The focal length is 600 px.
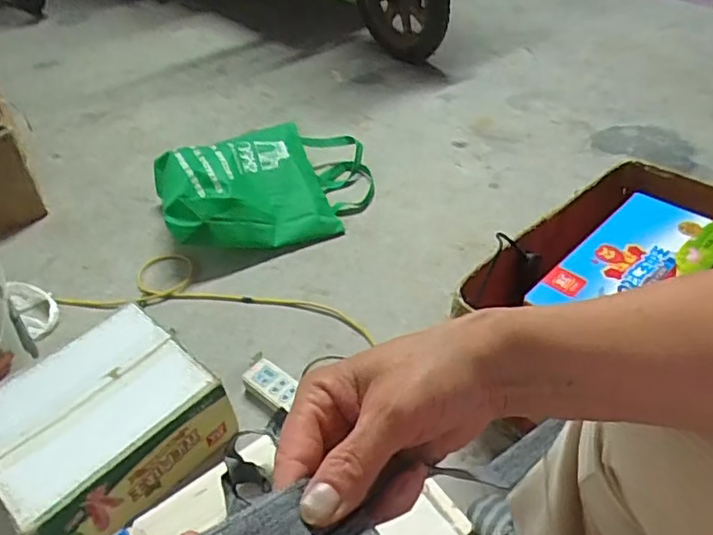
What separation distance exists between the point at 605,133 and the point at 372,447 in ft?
4.140

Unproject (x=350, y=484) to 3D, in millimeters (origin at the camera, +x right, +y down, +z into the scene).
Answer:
(-2, 92, 254)

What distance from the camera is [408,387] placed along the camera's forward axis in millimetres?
273

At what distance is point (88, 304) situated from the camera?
114.1 cm

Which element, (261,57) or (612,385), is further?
(261,57)

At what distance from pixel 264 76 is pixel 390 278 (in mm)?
1089

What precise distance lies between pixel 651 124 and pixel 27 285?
1.361 m

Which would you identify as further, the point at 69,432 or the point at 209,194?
the point at 209,194

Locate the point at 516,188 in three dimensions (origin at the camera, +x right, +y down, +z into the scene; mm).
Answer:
(339, -168, 1265)

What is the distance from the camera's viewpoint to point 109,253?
129.6 centimetres

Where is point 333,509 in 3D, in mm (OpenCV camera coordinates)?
(-9, 101, 248)

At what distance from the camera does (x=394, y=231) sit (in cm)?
120.1

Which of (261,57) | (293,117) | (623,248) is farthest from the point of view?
(261,57)

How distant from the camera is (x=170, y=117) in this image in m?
1.774

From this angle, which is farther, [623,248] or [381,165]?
[381,165]

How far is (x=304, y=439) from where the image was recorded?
0.272 m

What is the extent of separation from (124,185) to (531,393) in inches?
51.92

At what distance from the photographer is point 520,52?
69.19 inches

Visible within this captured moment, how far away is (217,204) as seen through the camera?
3.893 feet

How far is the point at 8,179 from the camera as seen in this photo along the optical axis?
132.9cm

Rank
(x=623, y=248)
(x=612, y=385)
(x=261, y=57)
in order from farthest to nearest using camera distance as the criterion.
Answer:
1. (x=261, y=57)
2. (x=623, y=248)
3. (x=612, y=385)

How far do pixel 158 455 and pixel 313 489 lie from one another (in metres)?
0.641

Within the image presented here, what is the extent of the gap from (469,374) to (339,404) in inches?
2.53
